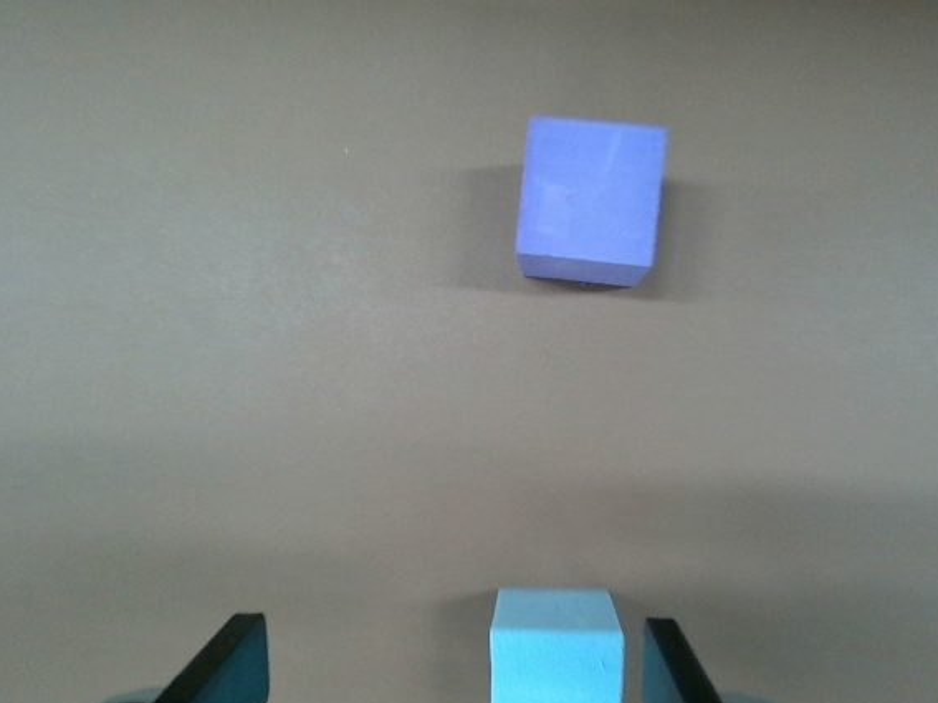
how far should the hand go to the side and up or down to be in front of the blue block
No need to be exact.
right by 35 mm, then down by 77 mm
